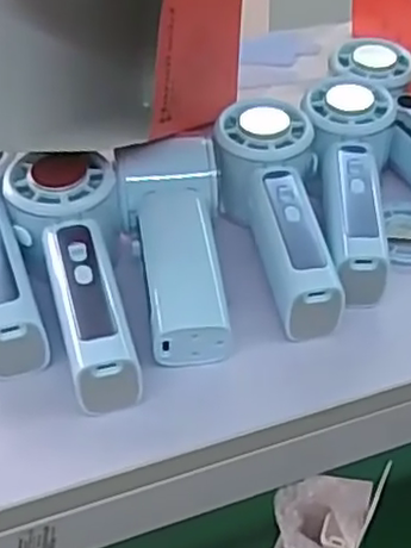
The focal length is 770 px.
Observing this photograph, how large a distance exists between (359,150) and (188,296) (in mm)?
146

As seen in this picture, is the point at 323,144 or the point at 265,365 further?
the point at 323,144

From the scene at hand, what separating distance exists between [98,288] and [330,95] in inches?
7.83

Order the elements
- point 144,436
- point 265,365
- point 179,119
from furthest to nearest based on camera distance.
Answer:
point 179,119 → point 265,365 → point 144,436

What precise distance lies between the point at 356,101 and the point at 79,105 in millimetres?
165

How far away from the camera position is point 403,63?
0.520m

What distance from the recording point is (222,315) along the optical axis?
1.282 ft

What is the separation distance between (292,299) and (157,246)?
0.273 ft

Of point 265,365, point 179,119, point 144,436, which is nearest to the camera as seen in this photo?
point 144,436

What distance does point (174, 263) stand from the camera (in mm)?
416

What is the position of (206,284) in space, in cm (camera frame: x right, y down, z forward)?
(0.1, 0.6, 40.4)

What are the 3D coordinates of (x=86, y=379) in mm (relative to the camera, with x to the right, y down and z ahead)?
(-54, 48, 352)

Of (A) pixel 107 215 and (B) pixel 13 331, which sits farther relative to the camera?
(A) pixel 107 215

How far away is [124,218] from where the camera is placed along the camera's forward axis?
1.449 ft

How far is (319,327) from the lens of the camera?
395 millimetres

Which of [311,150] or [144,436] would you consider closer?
[144,436]

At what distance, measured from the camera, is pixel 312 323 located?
0.394 metres

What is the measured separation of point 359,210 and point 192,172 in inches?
3.89

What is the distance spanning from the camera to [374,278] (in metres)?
0.406

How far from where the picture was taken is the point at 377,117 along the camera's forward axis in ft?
1.552

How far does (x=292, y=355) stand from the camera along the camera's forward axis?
0.415 metres

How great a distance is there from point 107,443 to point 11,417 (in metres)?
0.054

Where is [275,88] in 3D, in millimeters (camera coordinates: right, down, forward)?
(54, -138, 598)
